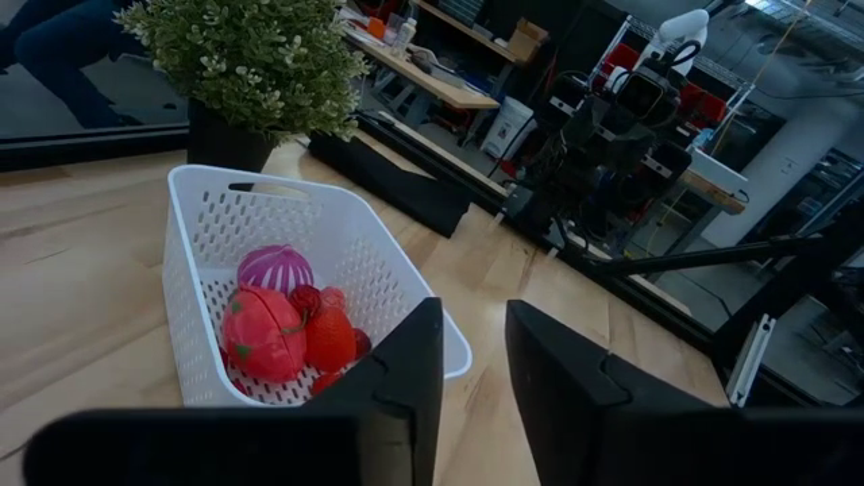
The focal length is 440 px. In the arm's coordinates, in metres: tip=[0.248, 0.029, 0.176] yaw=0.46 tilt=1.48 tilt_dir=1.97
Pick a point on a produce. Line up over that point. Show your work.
Produce: at (265, 335)
Going straight down, the gripper lands: below the picture
Gap right in the picture ≈ -0.049 m
Gap up in the picture ≈ 0.119 m
Picture right, in the arm's axes = (cos(yaw), sin(yaw)) = (cos(0.46), sin(0.46)) = (0.896, 0.444)
Picture up, in the arm's axes = (-sin(yaw), cos(yaw)) = (-0.444, 0.896)
Move = gap right × picture right + gap up × picture up = -0.049 × (0.896, 0.444) + 0.119 × (-0.444, 0.896) = (-0.097, 0.085) m
New position = tip + move = (0.248, 0.029) + (-0.097, 0.085) = (0.151, 0.114) m
Length of the move = √((-0.097)² + 0.085²) = 0.129 m
Lined up before moving (within 0.02 m)? 0.129 ≥ 0.02, so no
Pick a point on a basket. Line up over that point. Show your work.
Basket: at (313, 216)
Going straight down, the gripper lands: below the picture
Gap right in the picture ≈ -0.060 m
Gap up in the picture ≈ 0.243 m
Picture right, in the arm's axes = (cos(yaw), sin(yaw)) = (cos(0.46), sin(0.46)) = (0.896, 0.444)
Picture up, in the arm's axes = (-sin(yaw), cos(yaw)) = (-0.444, 0.896)
Move = gap right × picture right + gap up × picture up = -0.060 × (0.896, 0.444) + 0.243 × (-0.444, 0.896) = (-0.162, 0.191) m
New position = tip + move = (0.248, 0.029) + (-0.162, 0.191) = (0.086, 0.220) m
Length of the move = √((-0.162)² + 0.191²) = 0.250 m
Lined up before moving (within 0.02 m)? 0.250 ≥ 0.02, so no
